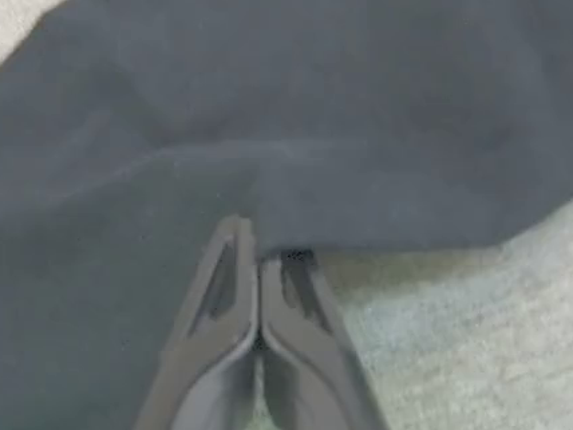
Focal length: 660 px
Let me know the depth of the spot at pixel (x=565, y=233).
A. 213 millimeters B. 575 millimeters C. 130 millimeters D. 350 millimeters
C. 130 millimeters
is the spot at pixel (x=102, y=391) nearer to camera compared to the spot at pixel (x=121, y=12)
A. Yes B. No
A. Yes
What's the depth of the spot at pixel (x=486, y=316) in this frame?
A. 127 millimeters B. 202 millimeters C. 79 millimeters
A. 127 millimeters
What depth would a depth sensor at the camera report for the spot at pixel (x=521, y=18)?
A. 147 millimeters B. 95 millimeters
A. 147 millimeters
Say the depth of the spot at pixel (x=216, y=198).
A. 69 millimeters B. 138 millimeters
B. 138 millimeters
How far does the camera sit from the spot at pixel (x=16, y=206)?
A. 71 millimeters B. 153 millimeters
B. 153 millimeters
